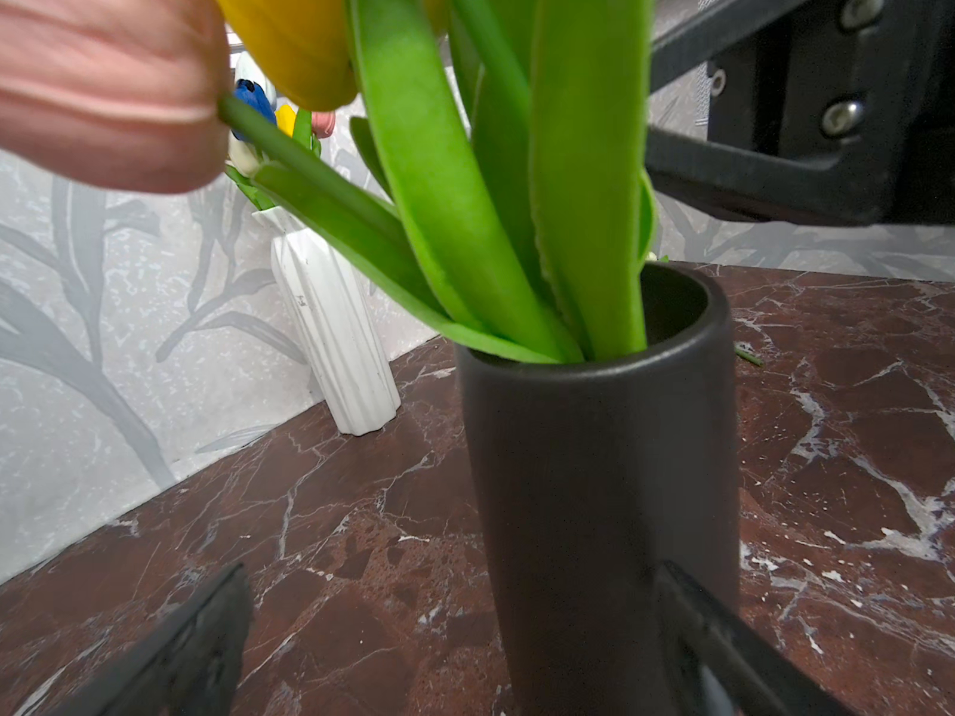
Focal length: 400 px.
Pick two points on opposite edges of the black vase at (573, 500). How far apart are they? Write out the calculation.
Physical span ≈ 6.5 cm
Edges: (479, 512), (736, 480)
Span in pixels = sqrt((736 - 479)^2 + (512 - 480)^2) = 259 px
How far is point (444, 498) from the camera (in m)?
0.36
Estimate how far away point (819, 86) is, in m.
0.10
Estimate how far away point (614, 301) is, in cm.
8.1
